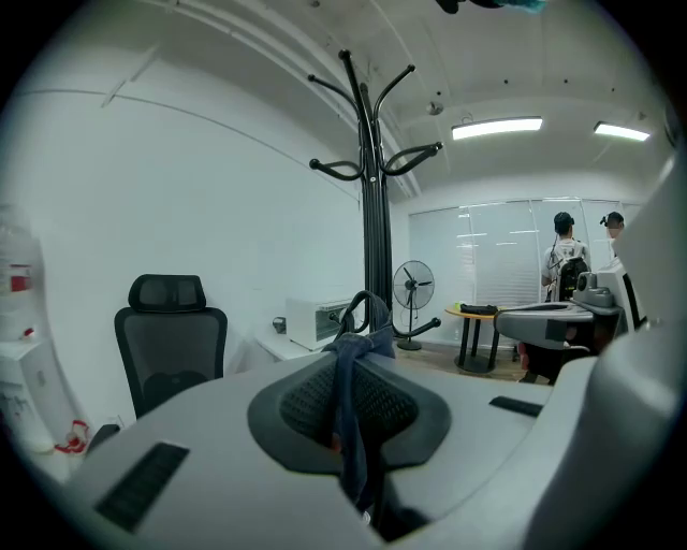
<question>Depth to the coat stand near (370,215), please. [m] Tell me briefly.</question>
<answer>The camera is separated from the coat stand near (370,215) by 0.307 m.</answer>
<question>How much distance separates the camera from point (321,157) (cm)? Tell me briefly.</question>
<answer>The depth of point (321,157) is 155.7 cm.</answer>
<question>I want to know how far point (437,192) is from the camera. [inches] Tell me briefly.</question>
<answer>The camera is separated from point (437,192) by 105.1 in.</answer>
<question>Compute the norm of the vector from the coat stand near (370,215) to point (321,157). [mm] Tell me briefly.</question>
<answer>The distance separating the coat stand near (370,215) and point (321,157) is roughly 1732 mm.</answer>
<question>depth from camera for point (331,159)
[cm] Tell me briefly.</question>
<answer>From the lens, point (331,159) is about 168.8 cm away.</answer>
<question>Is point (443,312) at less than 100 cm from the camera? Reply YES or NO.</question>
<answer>NO</answer>
